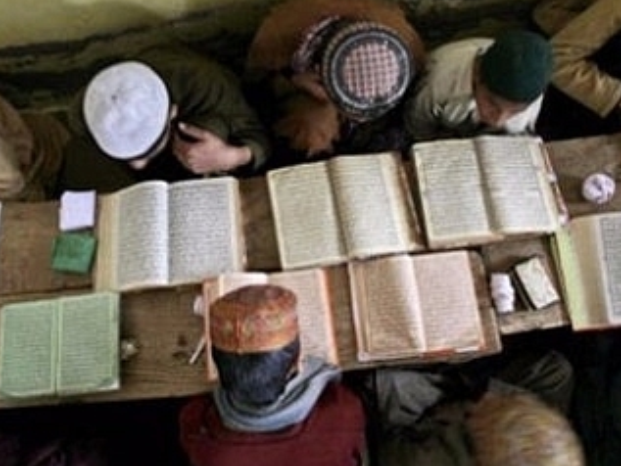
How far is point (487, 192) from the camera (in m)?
1.777
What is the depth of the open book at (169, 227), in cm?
176.6
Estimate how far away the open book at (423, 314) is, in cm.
168.5
